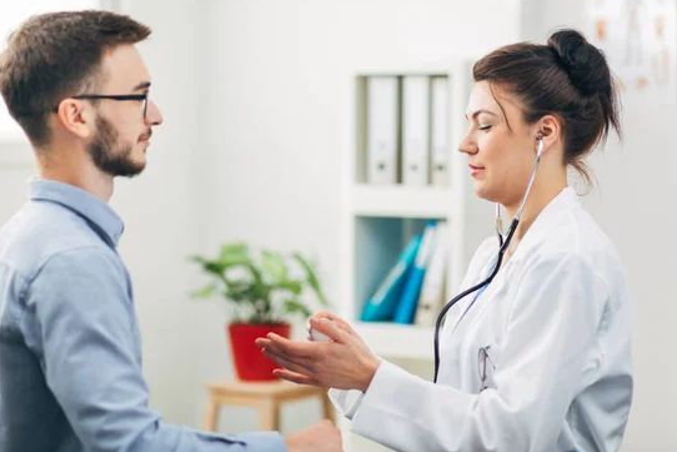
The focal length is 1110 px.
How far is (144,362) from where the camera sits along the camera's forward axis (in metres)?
4.22

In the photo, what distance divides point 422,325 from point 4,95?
2214 mm

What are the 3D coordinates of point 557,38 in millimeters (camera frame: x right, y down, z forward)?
(399, -342, 2018)

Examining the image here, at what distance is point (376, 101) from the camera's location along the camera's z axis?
3705 mm

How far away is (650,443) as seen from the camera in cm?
391

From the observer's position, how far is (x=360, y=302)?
3.76m

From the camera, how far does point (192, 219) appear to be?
451 centimetres

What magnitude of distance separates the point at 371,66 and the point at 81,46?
2165 mm

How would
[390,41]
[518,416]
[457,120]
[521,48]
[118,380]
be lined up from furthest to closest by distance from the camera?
[390,41] > [457,120] > [521,48] > [518,416] > [118,380]

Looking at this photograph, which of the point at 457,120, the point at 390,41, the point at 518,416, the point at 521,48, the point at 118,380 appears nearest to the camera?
the point at 118,380

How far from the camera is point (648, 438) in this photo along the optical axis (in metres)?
3.92

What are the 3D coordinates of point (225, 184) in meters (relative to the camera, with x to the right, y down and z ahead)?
(-0.46, -0.17, 4.53)

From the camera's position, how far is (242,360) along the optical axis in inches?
153

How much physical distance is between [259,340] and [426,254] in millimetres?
1966

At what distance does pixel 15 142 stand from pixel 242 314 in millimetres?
1185

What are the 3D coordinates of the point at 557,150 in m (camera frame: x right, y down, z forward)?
(0.39, -0.14, 1.98)

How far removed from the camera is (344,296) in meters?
3.75

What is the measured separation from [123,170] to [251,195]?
9.38ft

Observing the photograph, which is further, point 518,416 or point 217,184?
point 217,184

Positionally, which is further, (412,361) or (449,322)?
(412,361)

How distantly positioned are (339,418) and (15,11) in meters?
1.80

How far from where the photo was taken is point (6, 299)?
4.63 feet
